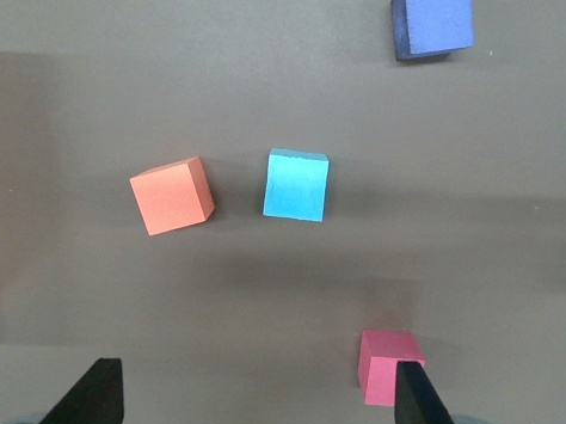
1. Robot self-check: advance 200 mm in gripper direction; still short of the blue block located at (434, 12)? Return a boolean.
True
2. Up or down, going by the wrist camera, to point the end effector at the blue block located at (434, 12)?
Up.
3. Measure the sideways offset of the blue block located at (434, 12) from the jaws.
Right 140 mm.
